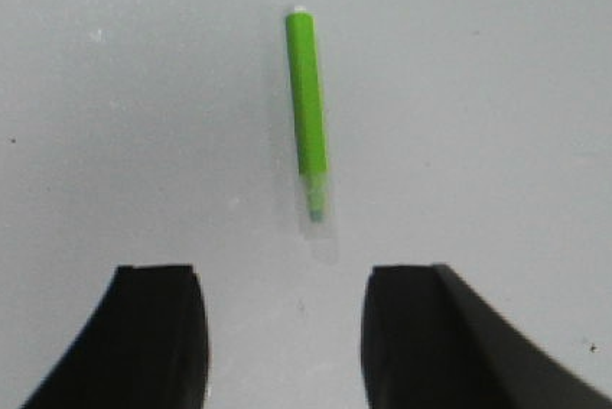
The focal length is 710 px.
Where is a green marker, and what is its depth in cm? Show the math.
Location: (302, 38)
Edges: (299, 7), (317, 222)
Size in the image = √((317 - 299)² + (222 - 7)²) = 216 px
Real size ≈ 11.9 cm
Depth = focal length · real size / size in the image = 710 · 11.9 / 216 = 39.1 cm
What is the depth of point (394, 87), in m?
0.403
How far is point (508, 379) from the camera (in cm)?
8.1
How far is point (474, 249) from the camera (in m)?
0.382
